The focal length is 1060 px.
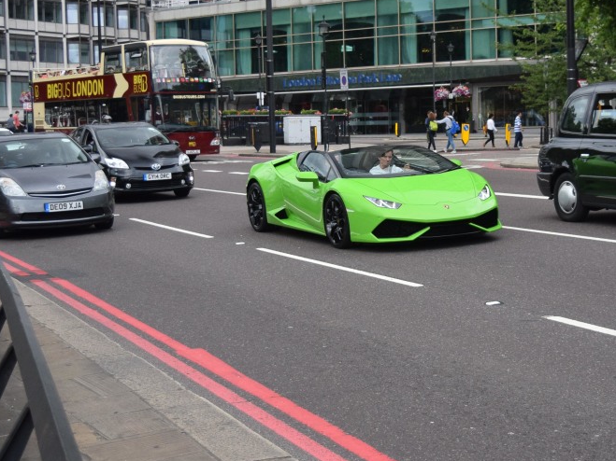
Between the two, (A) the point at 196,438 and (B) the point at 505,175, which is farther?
(B) the point at 505,175

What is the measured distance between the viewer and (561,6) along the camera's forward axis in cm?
4538

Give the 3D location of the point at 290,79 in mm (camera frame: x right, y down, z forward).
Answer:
(-1157, -10063, 71001)

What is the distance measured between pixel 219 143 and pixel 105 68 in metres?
5.03

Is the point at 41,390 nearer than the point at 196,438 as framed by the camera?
Yes

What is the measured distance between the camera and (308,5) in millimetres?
69545

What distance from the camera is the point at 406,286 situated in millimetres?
10383

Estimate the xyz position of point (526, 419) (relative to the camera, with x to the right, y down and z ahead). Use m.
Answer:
(1.22, 1.06, 5.86)

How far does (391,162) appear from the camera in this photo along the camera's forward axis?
13.8 m

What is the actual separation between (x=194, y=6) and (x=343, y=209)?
65.4 m

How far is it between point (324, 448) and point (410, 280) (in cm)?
523

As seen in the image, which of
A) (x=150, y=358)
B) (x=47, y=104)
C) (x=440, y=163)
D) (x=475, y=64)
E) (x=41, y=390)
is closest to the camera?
(x=41, y=390)

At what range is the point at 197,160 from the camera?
127 ft

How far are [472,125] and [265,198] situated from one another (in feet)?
162

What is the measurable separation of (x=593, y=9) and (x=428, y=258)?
71.7ft

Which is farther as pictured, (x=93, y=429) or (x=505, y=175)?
(x=505, y=175)

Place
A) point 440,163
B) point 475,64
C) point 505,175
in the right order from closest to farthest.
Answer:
1. point 440,163
2. point 505,175
3. point 475,64

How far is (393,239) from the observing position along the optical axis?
12748 millimetres

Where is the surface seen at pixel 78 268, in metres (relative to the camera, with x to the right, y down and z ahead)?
(-2.76, 0.45, 13.07)

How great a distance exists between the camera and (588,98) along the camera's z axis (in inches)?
580

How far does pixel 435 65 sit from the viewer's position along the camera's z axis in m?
63.7

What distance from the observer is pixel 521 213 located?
54.0 feet

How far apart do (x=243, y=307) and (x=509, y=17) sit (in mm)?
51925
